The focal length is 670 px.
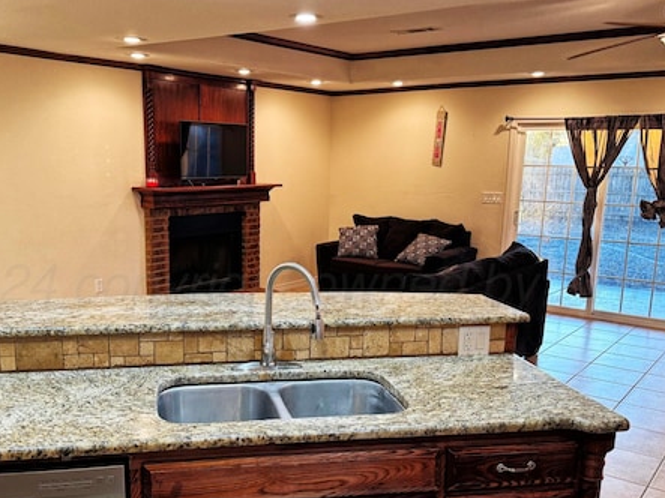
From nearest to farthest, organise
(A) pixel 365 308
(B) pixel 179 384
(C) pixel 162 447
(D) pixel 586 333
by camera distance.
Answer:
(C) pixel 162 447 < (B) pixel 179 384 < (A) pixel 365 308 < (D) pixel 586 333

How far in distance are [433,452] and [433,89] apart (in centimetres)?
642

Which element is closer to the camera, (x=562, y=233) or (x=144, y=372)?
(x=144, y=372)

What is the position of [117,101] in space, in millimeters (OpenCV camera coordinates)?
(-1864, -1281, 5742)

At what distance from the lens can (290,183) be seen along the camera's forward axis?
786 cm

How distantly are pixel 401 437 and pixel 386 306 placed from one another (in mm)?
843

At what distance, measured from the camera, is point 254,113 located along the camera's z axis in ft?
23.5

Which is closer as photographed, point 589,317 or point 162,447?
point 162,447

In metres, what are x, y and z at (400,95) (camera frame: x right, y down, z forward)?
(0.77, -1.78, 7.93)

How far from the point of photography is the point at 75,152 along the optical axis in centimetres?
542

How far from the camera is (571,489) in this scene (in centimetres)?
190

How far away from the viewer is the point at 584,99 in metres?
6.89

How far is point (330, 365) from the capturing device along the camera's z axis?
7.40 feet

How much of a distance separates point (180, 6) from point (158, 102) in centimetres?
274

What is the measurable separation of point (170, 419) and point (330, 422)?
57 centimetres

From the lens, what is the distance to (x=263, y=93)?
7.31m

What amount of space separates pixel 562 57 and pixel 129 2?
4062 mm

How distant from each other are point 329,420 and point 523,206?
236 inches

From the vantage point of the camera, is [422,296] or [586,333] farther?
[586,333]

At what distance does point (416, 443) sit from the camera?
1.78 meters

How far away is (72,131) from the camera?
5393mm

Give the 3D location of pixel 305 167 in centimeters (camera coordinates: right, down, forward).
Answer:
(-33, -98, 809)

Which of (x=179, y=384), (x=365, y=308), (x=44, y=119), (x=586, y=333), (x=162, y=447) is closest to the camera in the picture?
(x=162, y=447)
